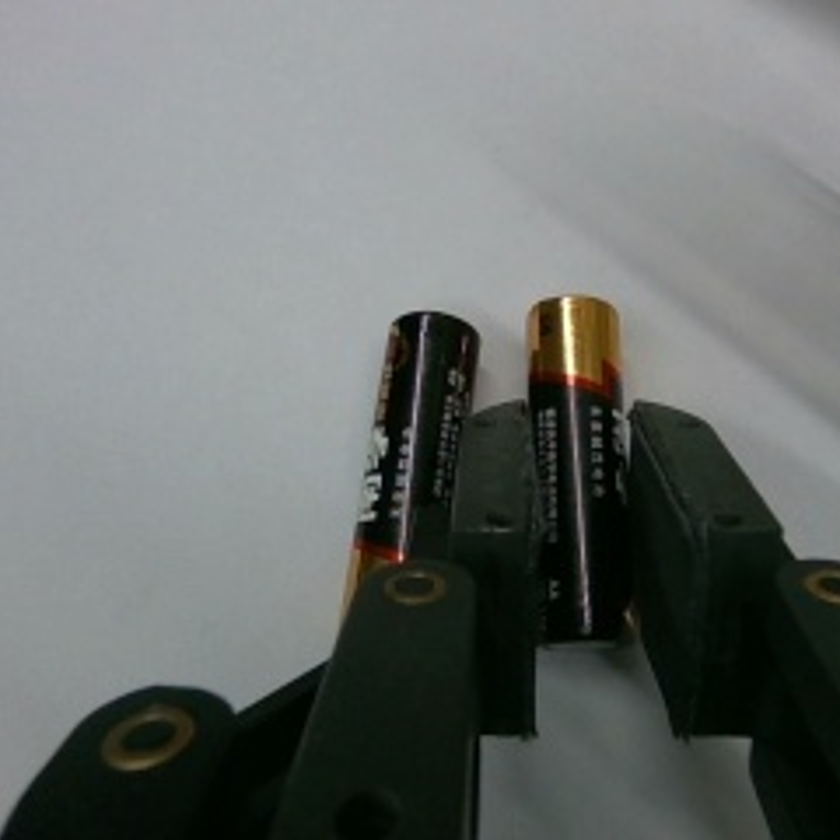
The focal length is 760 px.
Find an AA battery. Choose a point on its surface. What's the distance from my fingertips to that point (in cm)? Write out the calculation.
Where the fingertips would meet: at (572, 478), depth ≈ 11.2 cm
AA battery: at (572, 323), depth ≈ 9.6 cm
Ahead = object depth - fingertip depth = 9.6 - 11.2 = -1.6 cm
Right of the fingertips ≈ -0.1 cm
Down from the fingertips ≈ -2.1 cm
Distance = sqrt(ahead^2 + right^2 + down^2) = sqrt((-1.6)^2 + (-0.1)^2 + (-2.1)^2) = 2.6 cm
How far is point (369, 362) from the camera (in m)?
0.123
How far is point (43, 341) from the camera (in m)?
0.128
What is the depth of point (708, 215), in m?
0.129
